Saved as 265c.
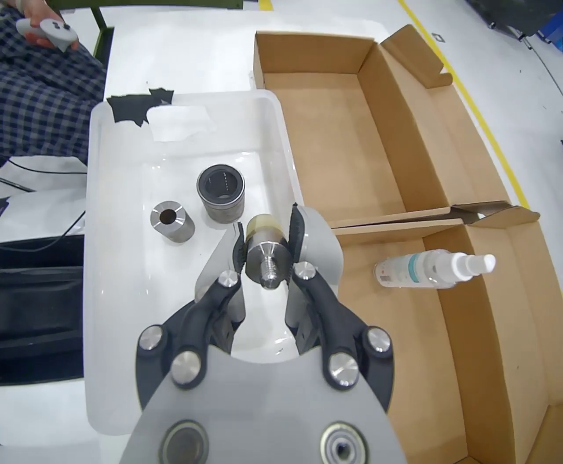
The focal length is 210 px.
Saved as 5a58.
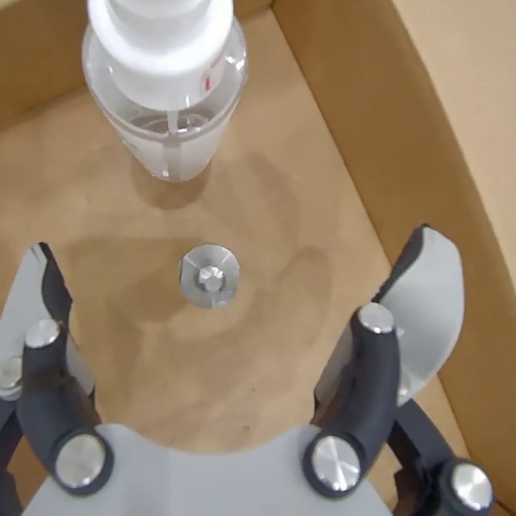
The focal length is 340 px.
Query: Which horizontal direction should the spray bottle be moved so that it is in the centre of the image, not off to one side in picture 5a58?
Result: right
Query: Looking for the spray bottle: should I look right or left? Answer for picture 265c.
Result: right
